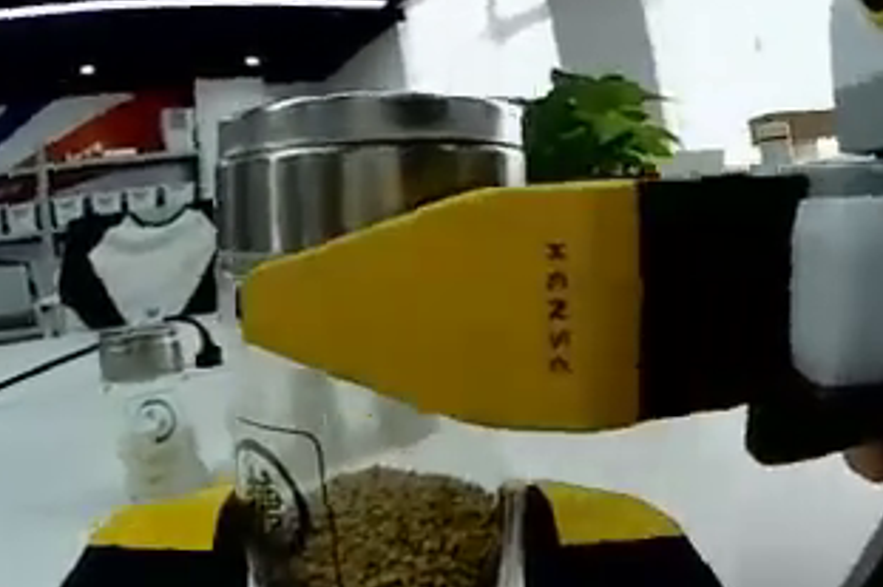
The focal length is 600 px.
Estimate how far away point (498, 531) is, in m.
0.09
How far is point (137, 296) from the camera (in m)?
1.21
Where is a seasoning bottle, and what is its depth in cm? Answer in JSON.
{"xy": [376, 500], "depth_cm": 8.5}
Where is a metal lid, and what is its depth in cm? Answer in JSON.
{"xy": [356, 117], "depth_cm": 8.0}
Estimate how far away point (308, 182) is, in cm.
8.0
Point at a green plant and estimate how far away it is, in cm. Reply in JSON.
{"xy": [589, 131], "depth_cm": 89.7}
